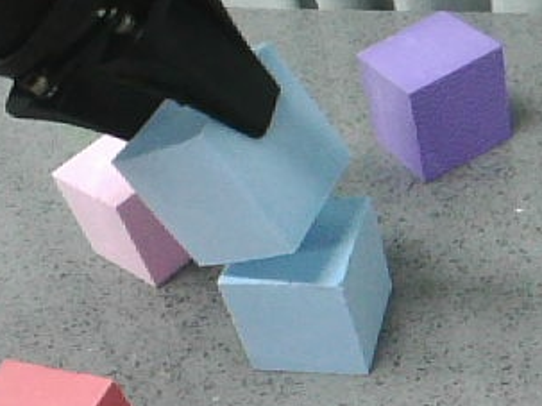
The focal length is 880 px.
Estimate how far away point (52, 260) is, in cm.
53.6
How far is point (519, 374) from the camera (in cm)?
39.6
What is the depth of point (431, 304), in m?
0.437
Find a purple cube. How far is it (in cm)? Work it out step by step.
Location: (433, 93)
Endpoints: (372, 128), (506, 59)
Apparent size = √((506 - 372)² + (128 - 59)²) = 151 px
Real size ≈ 8.7 cm
Depth = focal length × real size / apparent size = 880 × 8.7 / 151 = 50.7 cm
